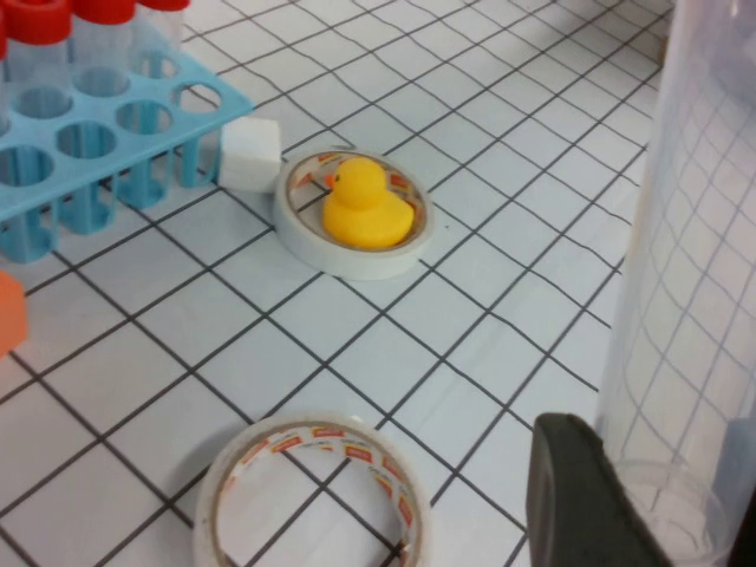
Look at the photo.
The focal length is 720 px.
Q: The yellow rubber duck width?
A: 4.2 cm.
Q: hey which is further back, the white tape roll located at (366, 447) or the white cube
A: The white cube.
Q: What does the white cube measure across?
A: 3.3 cm.
